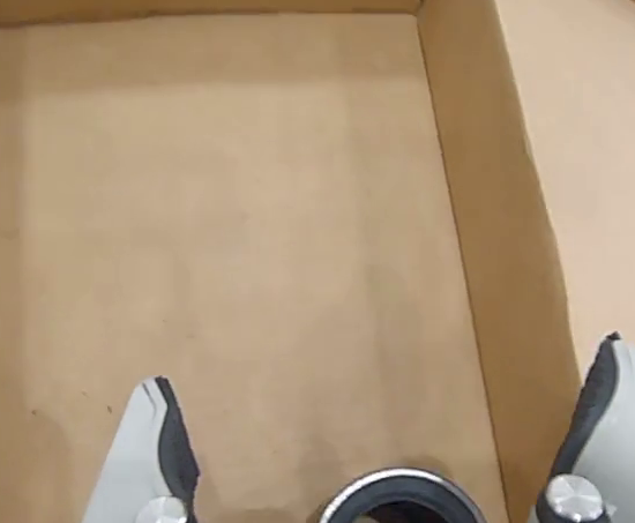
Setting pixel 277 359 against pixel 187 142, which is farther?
pixel 187 142

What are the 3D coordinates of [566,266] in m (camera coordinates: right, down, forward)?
(0.080, 0.001, 0.175)

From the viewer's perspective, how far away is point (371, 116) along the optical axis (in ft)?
0.90

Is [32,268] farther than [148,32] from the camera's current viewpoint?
No

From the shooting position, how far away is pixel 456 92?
253 millimetres

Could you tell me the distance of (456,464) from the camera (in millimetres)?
210

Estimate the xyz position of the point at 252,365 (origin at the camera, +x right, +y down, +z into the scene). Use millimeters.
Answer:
(-28, 42, 226)

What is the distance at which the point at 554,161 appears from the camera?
195 millimetres

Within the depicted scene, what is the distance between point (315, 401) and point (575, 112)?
15.2 centimetres

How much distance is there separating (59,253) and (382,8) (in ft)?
0.63

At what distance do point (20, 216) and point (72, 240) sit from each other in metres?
0.02

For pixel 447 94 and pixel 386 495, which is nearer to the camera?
pixel 386 495

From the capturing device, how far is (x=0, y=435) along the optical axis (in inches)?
8.41

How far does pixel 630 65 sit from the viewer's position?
255mm

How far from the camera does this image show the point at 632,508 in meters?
0.08

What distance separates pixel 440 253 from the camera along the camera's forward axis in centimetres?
24.7

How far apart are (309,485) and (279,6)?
22.4 cm

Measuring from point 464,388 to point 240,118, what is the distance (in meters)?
0.16

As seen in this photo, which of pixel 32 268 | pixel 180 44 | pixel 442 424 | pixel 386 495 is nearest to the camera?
pixel 386 495

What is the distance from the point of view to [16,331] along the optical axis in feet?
0.76

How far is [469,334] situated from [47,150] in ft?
0.65

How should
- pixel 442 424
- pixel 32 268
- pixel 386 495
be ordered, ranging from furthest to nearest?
pixel 32 268
pixel 442 424
pixel 386 495

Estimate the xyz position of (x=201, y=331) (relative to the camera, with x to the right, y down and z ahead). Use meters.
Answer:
(-0.048, 0.029, 0.231)
